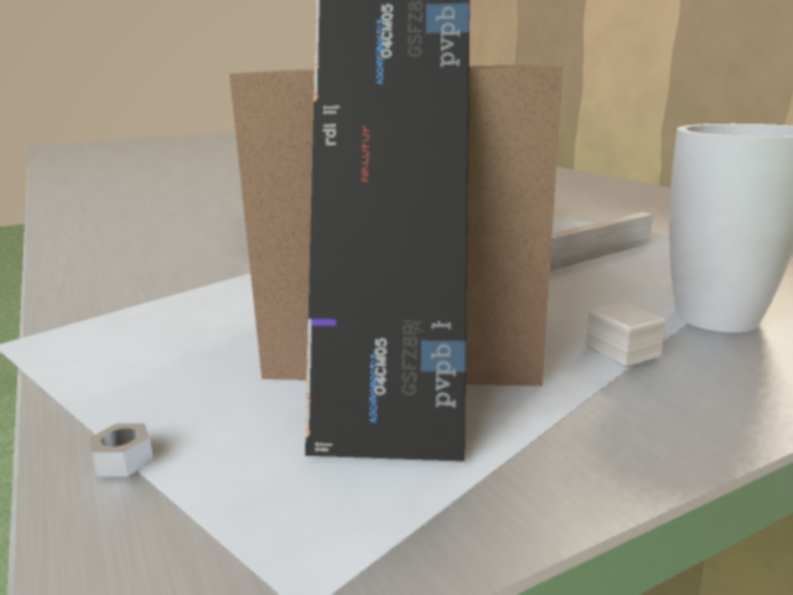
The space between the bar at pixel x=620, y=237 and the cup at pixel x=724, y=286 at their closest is 8.6cm.
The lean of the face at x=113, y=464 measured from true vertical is 0°.
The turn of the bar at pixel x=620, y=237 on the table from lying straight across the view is 35°.
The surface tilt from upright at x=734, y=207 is 4°.
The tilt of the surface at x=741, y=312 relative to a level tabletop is 76°.
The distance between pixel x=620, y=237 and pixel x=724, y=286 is 15.4cm.
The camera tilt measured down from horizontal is 20°.
